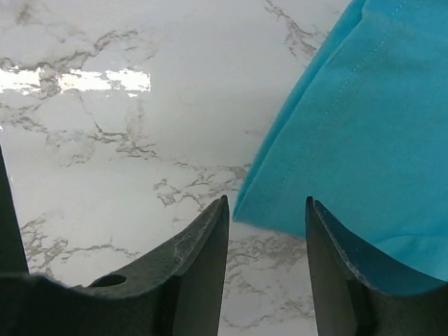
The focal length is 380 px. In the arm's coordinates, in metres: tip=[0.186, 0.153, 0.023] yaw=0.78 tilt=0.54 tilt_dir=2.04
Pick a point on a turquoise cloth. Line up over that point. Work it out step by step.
Turquoise cloth: at (429, 124)
Spot straight below the gripper: (259, 194)
Error right in the image ≈ 0.076 m
Error up in the image ≈ 0.028 m
Image right, in the arm's axes = (cos(yaw), sin(yaw)) = (cos(0.78), sin(0.78)) = (0.711, 0.703)
Image up, in the arm's axes = (-sin(yaw), cos(yaw)) = (-0.703, 0.711)
Move = error right × image right + error up × image up = 0.076 × (0.711, 0.703) + 0.028 × (-0.703, 0.711) = (0.034, 0.073) m
New position = tip + move = (0.186, 0.153) + (0.034, 0.073) = (0.220, 0.226) m
Distance to move = √(0.034² + 0.073²) = 0.081 m
Lined up before the move (within 0.02 m)? 0.081 ≥ 0.02, so no
